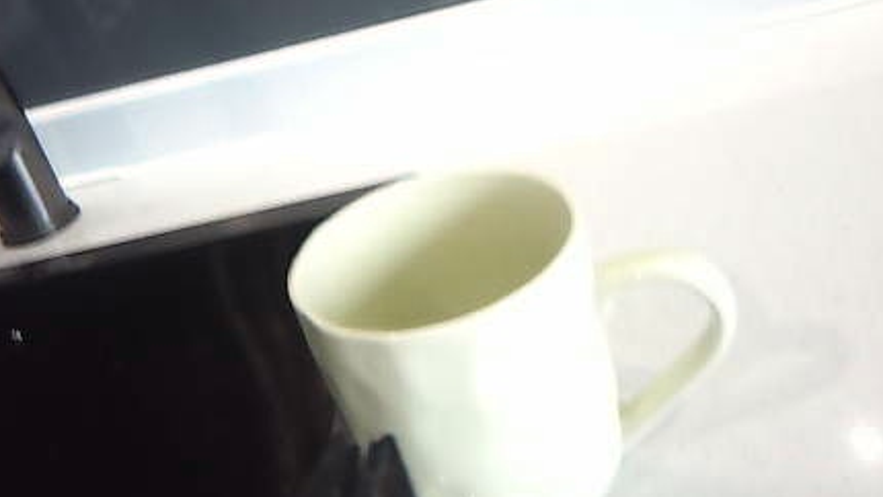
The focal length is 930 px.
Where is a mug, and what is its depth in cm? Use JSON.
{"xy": [446, 294], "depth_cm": 31.4}
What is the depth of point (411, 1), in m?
0.61
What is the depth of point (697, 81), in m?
0.55
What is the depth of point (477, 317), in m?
0.24
